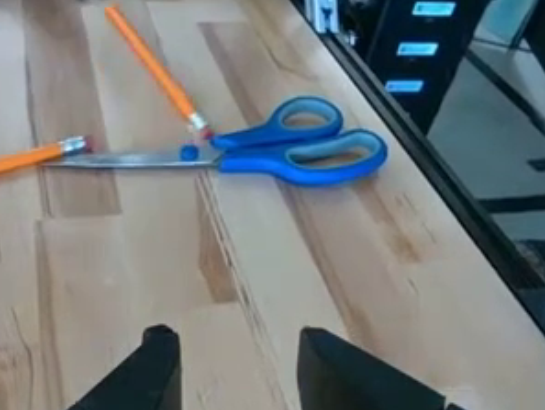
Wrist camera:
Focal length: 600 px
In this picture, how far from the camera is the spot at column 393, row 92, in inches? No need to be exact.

around 27 inches

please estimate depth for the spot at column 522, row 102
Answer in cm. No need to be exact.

around 252 centimeters

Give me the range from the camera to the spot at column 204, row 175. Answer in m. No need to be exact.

around 0.34 meters

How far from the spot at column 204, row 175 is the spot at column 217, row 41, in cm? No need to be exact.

around 17 centimeters

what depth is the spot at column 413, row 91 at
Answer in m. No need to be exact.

around 0.70 meters

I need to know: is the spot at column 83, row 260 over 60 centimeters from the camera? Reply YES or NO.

NO

